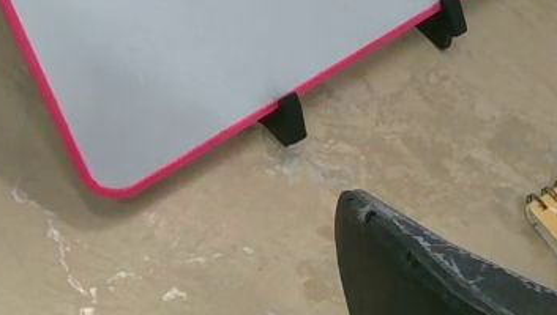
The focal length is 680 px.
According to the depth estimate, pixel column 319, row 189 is 43.7 cm from the camera.
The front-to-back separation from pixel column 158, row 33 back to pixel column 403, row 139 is 10.5 cm.
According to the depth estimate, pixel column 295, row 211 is 42.6 cm from the camera.
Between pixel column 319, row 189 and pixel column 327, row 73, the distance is 7.4 cm.
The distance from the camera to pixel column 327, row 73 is 43.9 cm.
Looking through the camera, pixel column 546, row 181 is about 48.2 cm away.
